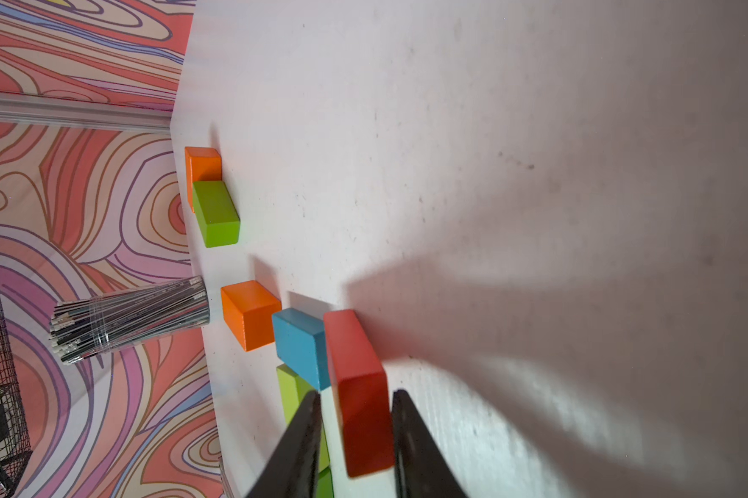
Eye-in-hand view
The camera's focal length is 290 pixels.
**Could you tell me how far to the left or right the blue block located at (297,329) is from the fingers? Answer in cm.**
left 3.6 cm

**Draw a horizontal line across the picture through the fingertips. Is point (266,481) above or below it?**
below

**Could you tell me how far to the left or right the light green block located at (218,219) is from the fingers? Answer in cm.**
left 13.3 cm

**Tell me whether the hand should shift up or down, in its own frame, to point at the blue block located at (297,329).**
down

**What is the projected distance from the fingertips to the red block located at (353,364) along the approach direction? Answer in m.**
~0.005 m

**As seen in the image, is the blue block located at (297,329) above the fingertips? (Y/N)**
Y

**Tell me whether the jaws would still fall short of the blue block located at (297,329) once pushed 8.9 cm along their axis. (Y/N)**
N

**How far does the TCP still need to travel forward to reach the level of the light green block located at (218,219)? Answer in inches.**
~7.2 in

